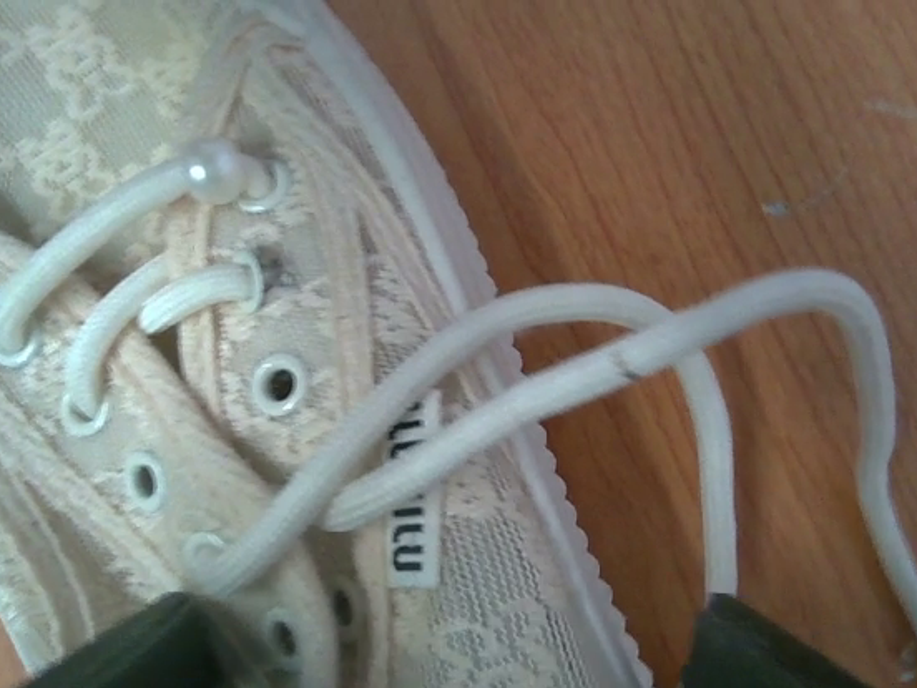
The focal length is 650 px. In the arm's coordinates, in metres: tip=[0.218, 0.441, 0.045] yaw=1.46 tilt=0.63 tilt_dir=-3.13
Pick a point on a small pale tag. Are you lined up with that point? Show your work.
Small pale tag: at (416, 519)
Where the gripper would land, going straight down: (448, 628)
Offset right in the image ≈ -0.004 m
Offset up in the image ≈ 0.016 m
Image right, in the arm's axes = (cos(yaw), sin(yaw)) = (cos(1.46), sin(1.46)) = (0.111, 0.994)
Image up, in the arm's axes = (-sin(yaw), cos(yaw)) = (-0.994, 0.111)
Move = offset right × image right + offset up × image up = -0.004 × (0.111, 0.994) + 0.016 × (-0.994, 0.111) = (-0.016, -0.002) m
New position = tip + move = (0.218, 0.441) + (-0.016, -0.002) = (0.202, 0.439) m
Distance to move = √((-0.016)² + (-0.002)²) = 0.016 m
Lined up (within 0.02 m)? 0.016 < 0.02, so yes
